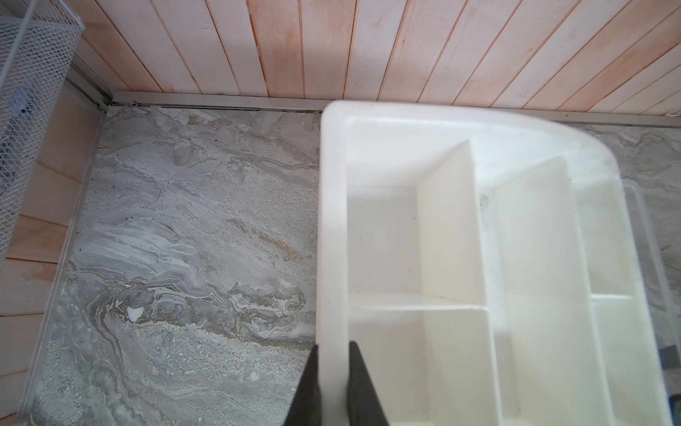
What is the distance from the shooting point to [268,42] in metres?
0.342

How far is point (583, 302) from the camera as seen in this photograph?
0.133m

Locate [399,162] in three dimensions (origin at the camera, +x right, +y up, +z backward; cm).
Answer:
(4.2, 3.3, -15.1)

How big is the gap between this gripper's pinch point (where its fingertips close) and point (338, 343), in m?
0.015

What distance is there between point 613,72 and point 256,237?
621mm

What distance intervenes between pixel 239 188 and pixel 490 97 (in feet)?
1.521

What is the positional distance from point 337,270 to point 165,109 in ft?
1.472

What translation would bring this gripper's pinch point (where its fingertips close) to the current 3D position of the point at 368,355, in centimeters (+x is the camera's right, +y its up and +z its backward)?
(2.3, -3.7, -6.8)

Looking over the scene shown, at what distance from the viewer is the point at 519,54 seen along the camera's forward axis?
0.360 m

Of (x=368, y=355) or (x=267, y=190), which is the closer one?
(x=368, y=355)

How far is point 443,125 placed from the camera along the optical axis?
0.410 ft

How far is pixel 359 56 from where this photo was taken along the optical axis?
36.2cm

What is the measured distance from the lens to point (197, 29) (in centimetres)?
32.5

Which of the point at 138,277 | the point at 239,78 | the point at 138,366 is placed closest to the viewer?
the point at 138,366

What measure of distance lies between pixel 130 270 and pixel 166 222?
7.4cm

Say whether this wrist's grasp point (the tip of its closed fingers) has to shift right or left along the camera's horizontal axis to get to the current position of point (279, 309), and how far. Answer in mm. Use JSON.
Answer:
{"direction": "left", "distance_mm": 75}

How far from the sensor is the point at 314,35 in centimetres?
33.2

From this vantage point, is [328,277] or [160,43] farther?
[160,43]

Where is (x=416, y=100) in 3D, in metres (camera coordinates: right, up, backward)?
(0.150, 0.202, -0.438)

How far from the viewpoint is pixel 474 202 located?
0.131 m

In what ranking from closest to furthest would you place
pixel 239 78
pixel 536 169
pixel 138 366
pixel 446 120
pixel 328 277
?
pixel 328 277
pixel 446 120
pixel 536 169
pixel 138 366
pixel 239 78

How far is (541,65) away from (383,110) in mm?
431

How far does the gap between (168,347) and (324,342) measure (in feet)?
1.078

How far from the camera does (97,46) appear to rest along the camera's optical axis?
345 mm

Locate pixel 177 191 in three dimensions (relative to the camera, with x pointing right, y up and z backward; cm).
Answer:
(-23.5, 3.8, -35.9)

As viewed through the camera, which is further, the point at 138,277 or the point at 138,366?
the point at 138,277

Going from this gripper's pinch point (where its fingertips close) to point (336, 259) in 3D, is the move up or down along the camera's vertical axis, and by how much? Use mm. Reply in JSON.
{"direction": "up", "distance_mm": 35}
